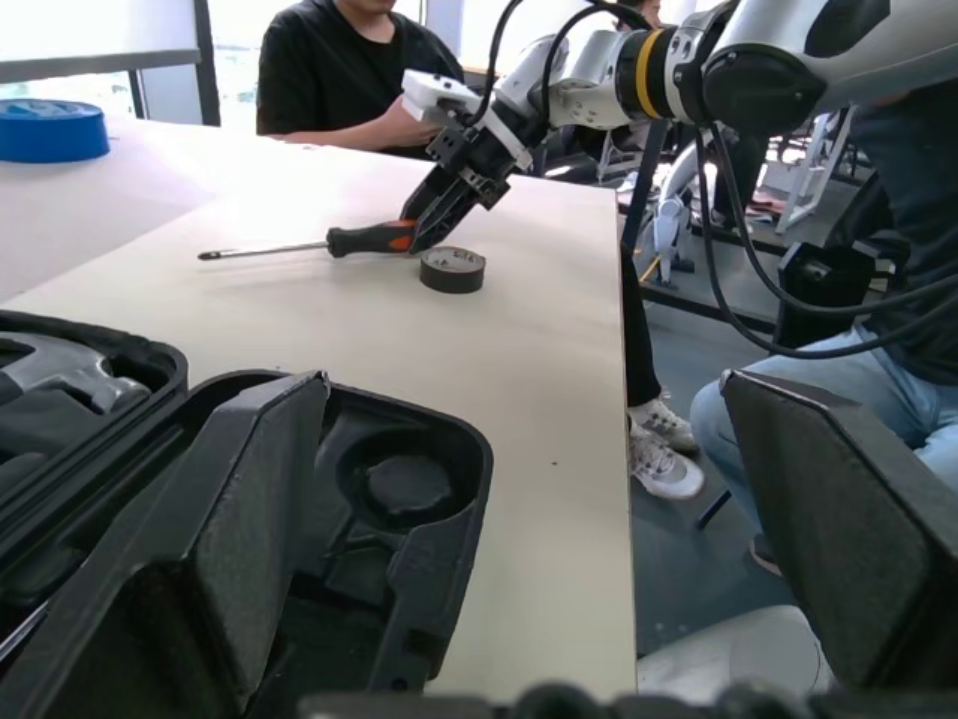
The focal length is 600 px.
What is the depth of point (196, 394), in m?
0.263
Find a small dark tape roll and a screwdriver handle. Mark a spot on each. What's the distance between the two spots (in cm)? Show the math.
Small dark tape roll: pixel (451, 270), depth ~ 43.9 cm
Screwdriver handle: pixel (391, 238), depth ~ 47.9 cm
Gap in the image plane ~ 5.9 cm
Depth gap = 47.9 - 43.9 = 4.0 cm
Total distance = sqrt(gap in the image plane**2 + depth gap**2) = sqrt(5.9**2 + 4.0**2) = 7.1 cm
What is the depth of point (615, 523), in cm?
26.3
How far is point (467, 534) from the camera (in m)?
0.212
